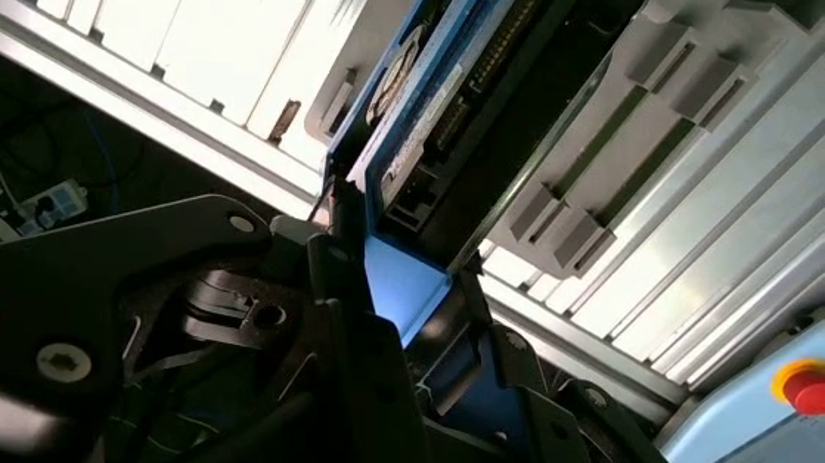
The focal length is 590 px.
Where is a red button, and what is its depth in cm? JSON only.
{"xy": [803, 388], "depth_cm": 37.6}
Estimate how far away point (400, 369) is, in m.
0.088
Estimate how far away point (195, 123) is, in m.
0.366
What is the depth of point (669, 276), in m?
0.400
